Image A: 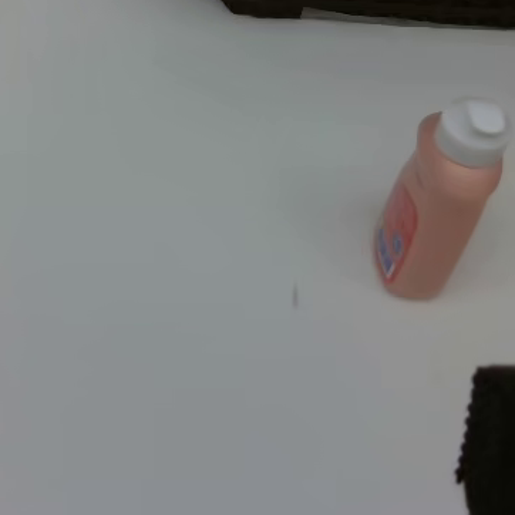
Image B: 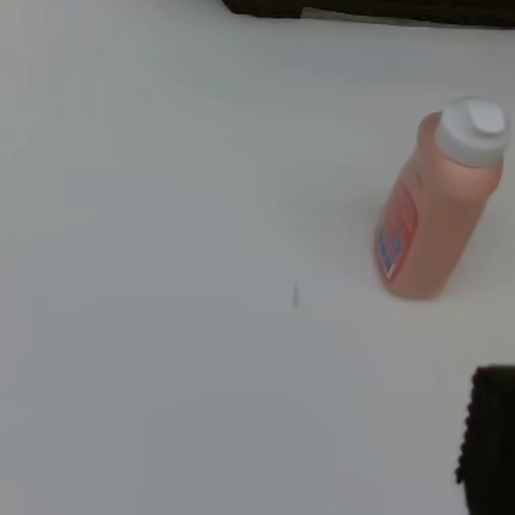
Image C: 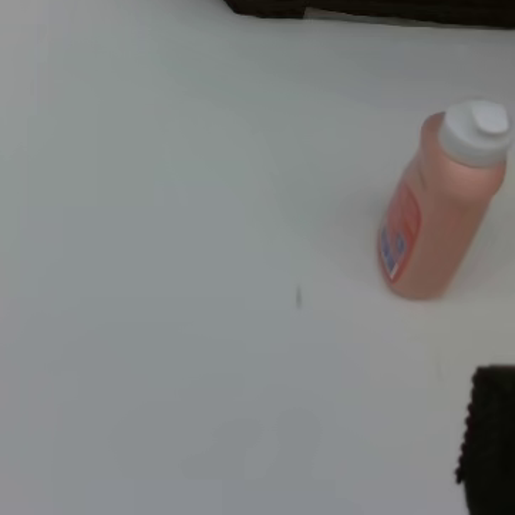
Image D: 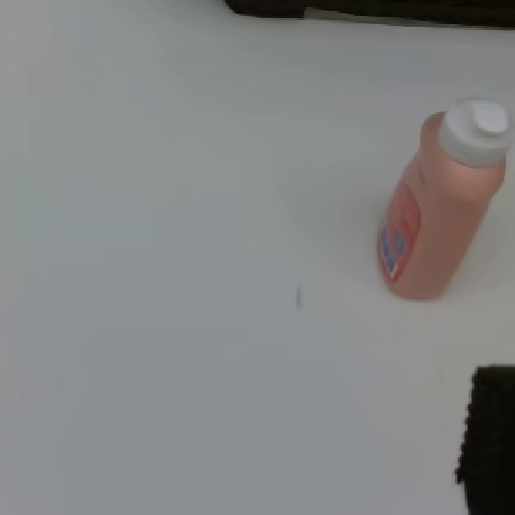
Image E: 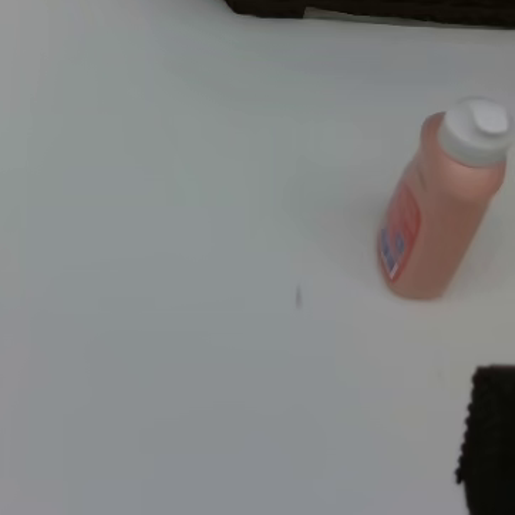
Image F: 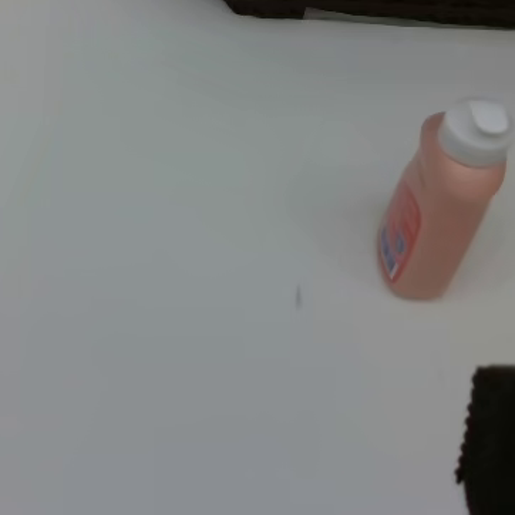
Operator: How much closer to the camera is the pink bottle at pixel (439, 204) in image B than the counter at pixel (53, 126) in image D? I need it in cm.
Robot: 12.7 cm.
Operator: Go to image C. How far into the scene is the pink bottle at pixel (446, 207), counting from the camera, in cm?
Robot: 35.0 cm.
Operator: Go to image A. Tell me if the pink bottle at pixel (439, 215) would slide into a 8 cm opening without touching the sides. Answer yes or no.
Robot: Yes.
